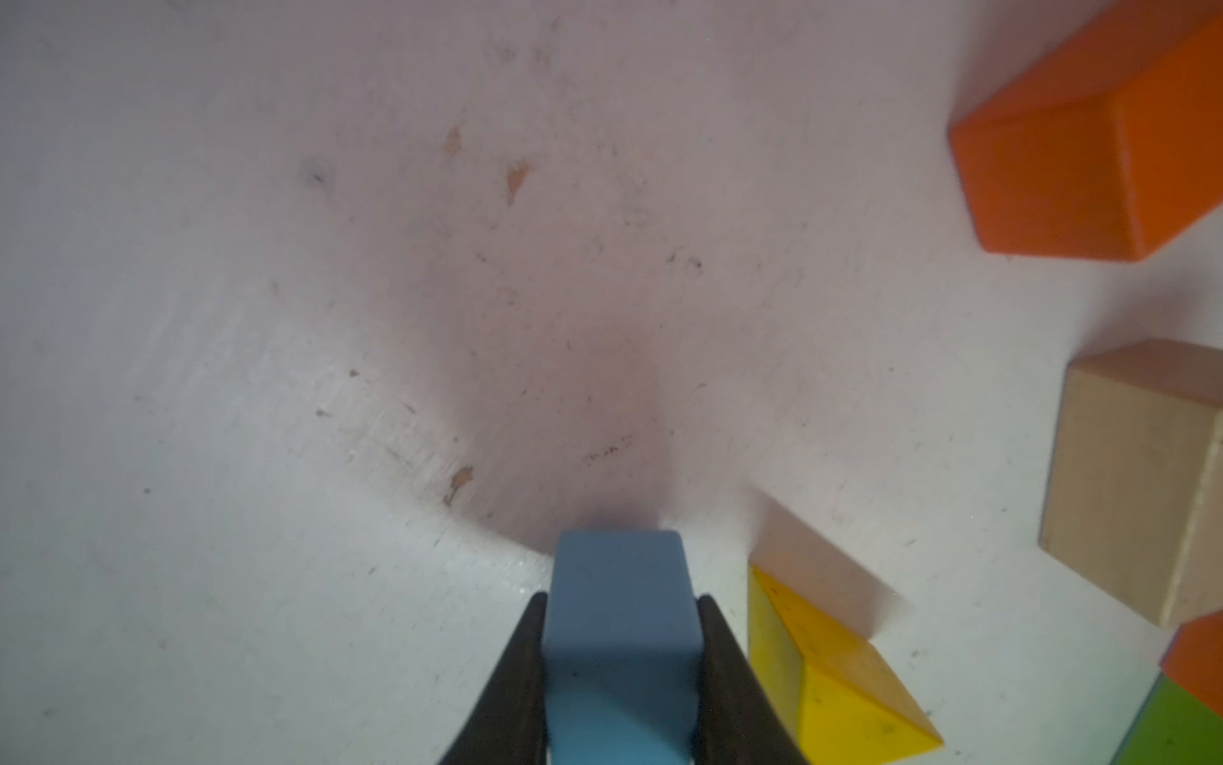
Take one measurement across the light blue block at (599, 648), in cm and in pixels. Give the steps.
True size ≈ 2.8 cm
Endpoints: (542, 648), (702, 648)
Size in pixels = 702 - 542 = 160 px
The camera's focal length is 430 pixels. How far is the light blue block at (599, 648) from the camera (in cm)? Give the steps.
Depth = focal length · true size / size in pixels = 430 · 2.8 / 160 = 7.5 cm
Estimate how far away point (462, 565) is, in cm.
10.6
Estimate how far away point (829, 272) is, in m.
0.097
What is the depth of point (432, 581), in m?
0.106
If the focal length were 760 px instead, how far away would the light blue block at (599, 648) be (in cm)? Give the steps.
Depth = focal length · true size / size in pixels = 760 · 2.8 / 160 = 13.3 cm
